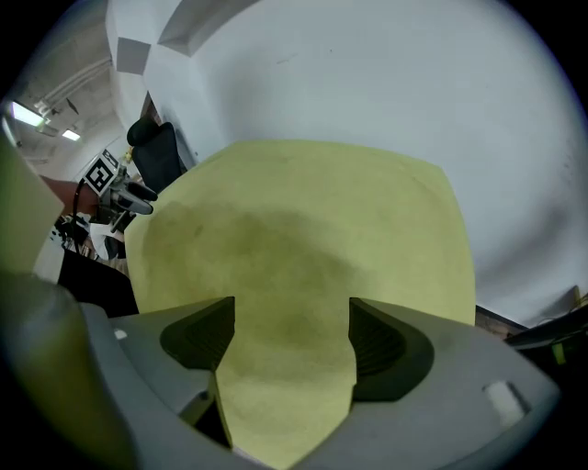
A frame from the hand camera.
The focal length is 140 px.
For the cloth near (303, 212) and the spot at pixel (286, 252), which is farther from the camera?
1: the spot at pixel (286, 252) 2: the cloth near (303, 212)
2

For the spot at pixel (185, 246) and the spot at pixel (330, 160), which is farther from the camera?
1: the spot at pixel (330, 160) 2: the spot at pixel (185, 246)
1

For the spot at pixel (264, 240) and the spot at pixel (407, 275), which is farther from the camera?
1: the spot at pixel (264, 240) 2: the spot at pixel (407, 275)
1

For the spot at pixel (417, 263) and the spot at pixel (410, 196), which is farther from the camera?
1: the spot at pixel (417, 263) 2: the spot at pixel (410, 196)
2

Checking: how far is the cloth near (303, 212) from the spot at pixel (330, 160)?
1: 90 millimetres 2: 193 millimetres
2

